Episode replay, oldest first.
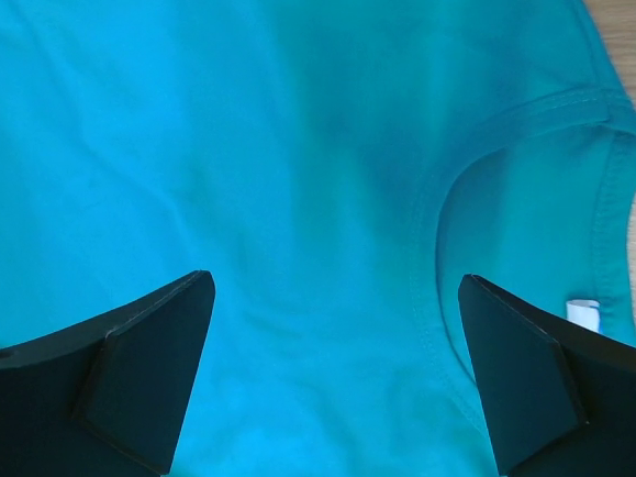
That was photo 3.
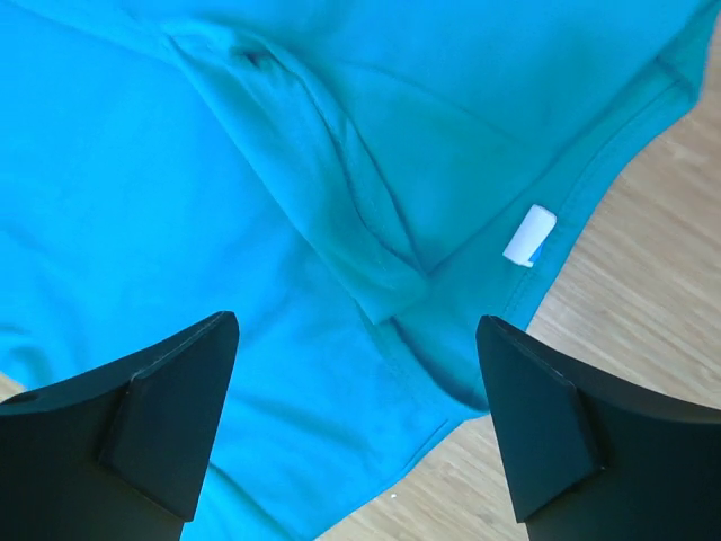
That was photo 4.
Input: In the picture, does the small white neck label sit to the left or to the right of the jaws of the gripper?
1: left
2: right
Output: 2: right
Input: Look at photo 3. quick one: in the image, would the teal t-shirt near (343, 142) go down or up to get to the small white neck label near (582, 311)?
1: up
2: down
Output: 2: down
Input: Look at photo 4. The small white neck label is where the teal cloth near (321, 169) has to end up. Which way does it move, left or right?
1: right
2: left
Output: 1: right
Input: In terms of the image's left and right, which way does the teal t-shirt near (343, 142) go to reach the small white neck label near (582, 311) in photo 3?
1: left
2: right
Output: 2: right
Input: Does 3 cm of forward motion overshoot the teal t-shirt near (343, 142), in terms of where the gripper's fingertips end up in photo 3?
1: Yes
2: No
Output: 2: No
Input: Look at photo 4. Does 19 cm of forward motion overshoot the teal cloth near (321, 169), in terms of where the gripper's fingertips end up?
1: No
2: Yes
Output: 2: Yes
